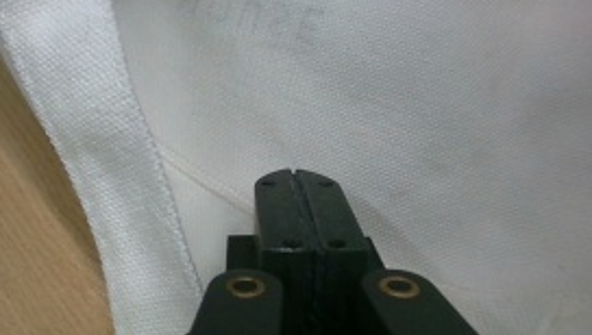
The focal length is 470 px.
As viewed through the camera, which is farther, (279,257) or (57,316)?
(57,316)

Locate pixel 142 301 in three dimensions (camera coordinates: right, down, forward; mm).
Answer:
(-28, 24, 82)

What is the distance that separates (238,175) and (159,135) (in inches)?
1.01

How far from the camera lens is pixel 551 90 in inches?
4.36

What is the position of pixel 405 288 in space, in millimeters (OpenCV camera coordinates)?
(17, 18, 73)

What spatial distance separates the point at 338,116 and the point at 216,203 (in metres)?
0.04

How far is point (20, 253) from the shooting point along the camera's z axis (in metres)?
0.11

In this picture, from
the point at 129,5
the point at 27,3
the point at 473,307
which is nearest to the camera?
the point at 27,3

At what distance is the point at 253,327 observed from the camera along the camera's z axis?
0.06 m

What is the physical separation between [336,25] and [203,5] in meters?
0.05

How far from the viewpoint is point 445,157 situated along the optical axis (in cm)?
11.7

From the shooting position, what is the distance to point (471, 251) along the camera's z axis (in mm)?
98

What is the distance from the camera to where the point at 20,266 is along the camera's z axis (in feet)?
0.35

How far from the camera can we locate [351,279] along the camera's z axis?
0.256 feet

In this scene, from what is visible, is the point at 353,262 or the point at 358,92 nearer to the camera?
the point at 353,262

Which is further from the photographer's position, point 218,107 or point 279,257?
point 218,107

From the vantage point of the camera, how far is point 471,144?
0.12 meters

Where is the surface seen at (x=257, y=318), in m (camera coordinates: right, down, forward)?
(-0.005, 0.021, 0.064)

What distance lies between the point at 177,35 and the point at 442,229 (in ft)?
0.31

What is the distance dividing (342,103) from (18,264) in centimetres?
9.0

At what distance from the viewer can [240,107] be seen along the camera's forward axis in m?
0.13

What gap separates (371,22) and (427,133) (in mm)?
31

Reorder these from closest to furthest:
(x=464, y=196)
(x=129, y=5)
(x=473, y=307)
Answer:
(x=473, y=307)
(x=464, y=196)
(x=129, y=5)
